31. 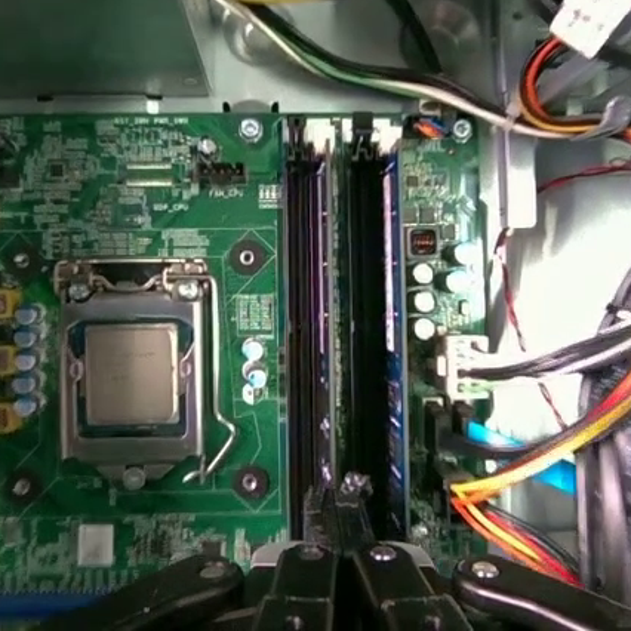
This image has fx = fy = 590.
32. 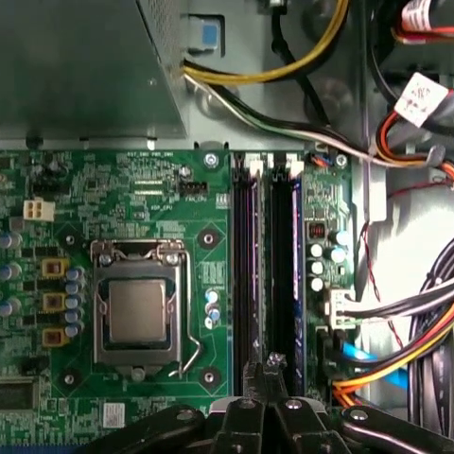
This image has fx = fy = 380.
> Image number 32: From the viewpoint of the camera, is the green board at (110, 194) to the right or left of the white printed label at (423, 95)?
left
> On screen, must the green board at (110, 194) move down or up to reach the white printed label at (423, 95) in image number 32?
up
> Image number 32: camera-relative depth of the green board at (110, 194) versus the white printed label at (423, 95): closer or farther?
farther
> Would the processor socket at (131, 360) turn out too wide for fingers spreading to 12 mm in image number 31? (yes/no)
yes
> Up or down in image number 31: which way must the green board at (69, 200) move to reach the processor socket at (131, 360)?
down
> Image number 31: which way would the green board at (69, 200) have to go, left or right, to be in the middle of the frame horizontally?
right
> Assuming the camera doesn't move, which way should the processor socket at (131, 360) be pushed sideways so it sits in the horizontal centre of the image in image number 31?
right
